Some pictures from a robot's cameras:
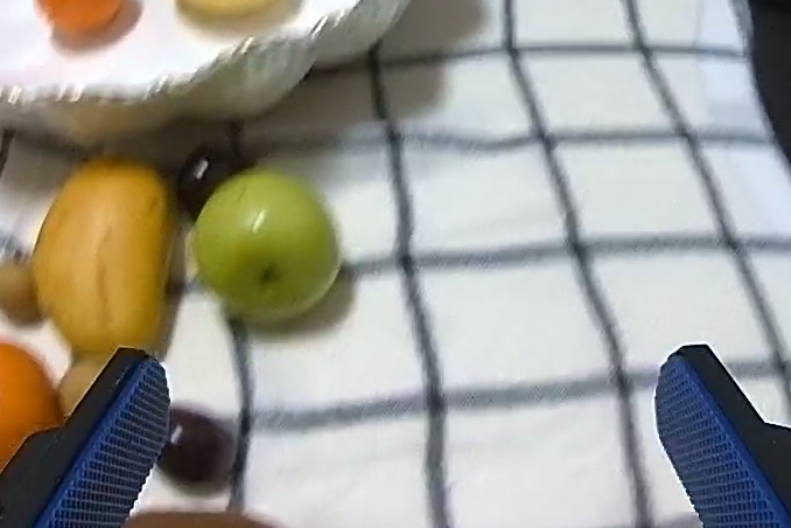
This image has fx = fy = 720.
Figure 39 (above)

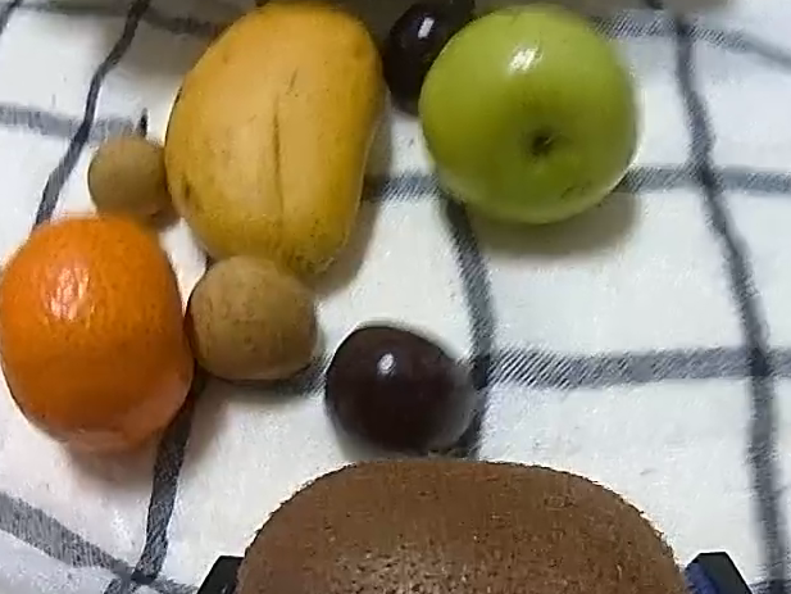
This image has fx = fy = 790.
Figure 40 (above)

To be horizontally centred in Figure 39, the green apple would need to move right.
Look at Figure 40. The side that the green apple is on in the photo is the right.
